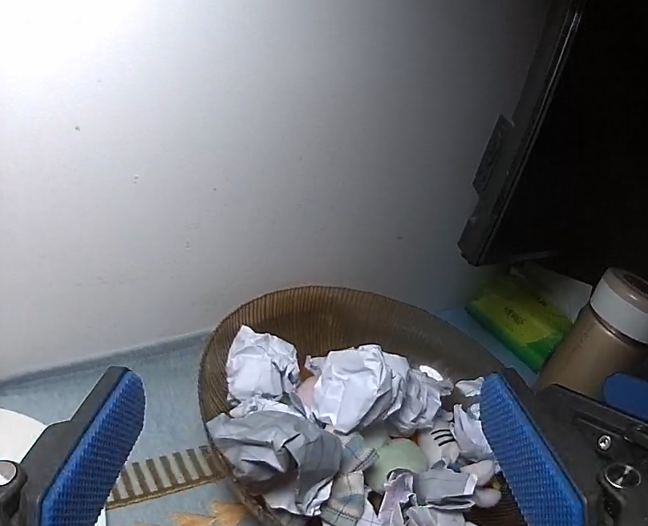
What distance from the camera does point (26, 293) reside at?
0.903 ft

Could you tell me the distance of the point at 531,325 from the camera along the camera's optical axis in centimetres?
57.0

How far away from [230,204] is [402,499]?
0.731 ft

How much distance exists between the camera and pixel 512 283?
626 mm

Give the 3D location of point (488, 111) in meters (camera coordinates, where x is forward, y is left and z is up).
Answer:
(0.449, -0.163, 0.147)

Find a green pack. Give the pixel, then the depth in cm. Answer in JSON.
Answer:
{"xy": [518, 320], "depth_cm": 58.0}

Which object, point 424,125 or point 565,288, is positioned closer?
point 424,125

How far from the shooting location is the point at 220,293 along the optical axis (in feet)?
1.247

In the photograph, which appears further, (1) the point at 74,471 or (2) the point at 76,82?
(2) the point at 76,82

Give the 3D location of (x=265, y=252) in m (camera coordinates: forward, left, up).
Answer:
(0.383, 0.045, 0.008)

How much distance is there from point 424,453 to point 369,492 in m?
0.056

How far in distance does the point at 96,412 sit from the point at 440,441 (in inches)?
11.57

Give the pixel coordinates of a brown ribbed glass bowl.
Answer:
[305,308]

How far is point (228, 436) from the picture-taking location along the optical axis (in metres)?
0.248

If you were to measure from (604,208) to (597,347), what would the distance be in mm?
137

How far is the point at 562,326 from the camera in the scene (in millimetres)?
563

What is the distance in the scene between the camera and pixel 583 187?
14.40 inches

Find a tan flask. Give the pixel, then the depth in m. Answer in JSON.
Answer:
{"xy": [610, 338], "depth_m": 0.321}

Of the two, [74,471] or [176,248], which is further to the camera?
[176,248]

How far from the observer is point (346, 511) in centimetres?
25.8
